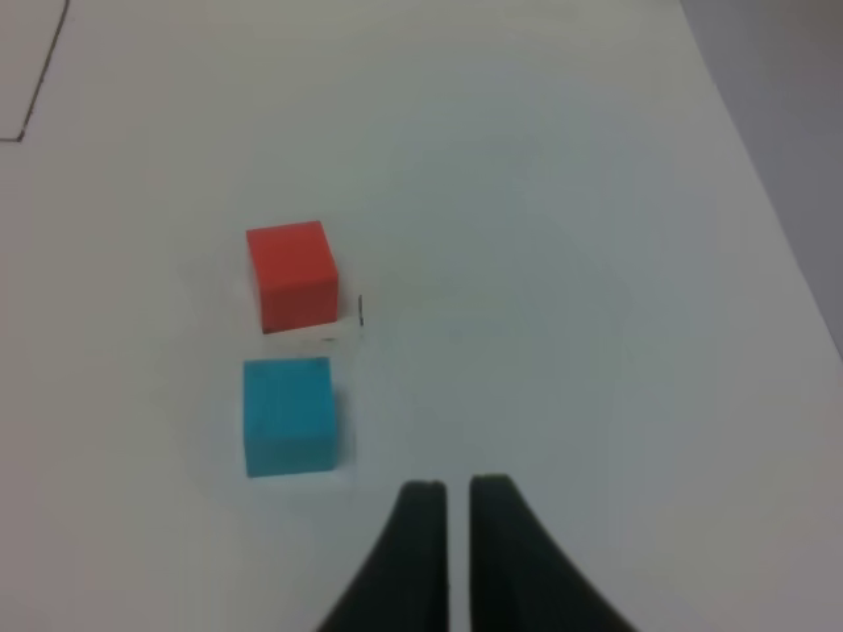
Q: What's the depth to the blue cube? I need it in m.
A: 0.363 metres
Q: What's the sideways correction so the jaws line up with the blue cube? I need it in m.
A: Left 0.057 metres
